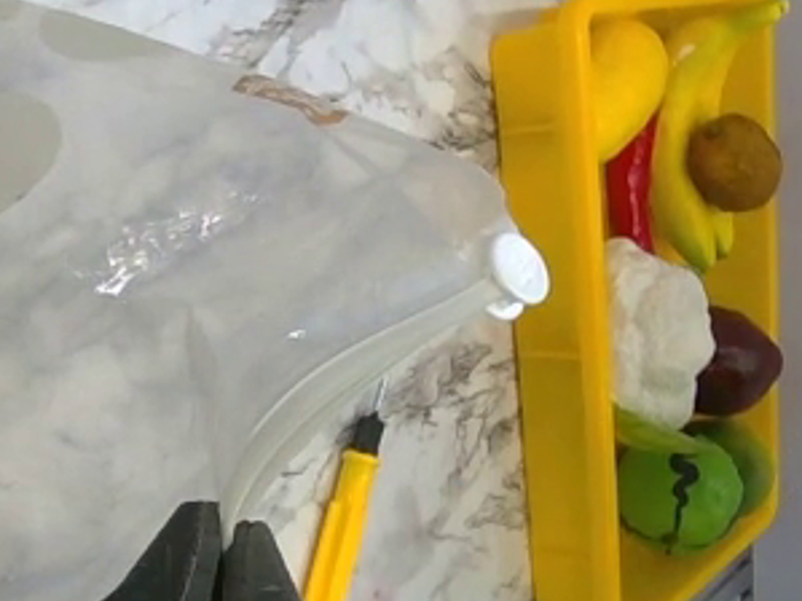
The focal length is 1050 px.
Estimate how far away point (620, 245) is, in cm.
59.3
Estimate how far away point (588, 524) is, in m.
0.600
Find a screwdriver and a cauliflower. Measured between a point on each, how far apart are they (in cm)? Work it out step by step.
Screwdriver: pixel (347, 513), depth ≈ 50.2 cm
Cauliflower: pixel (663, 334), depth ≈ 57.0 cm
Difference in the image plane ≈ 20.0 cm
Depth difference = 57.0 − 50.2 = 6.8 cm
Total distance = √(difference in the image plane² + depth difference²) = √(20.0² + 6.8²) = 21.1 cm
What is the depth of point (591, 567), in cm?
60.7
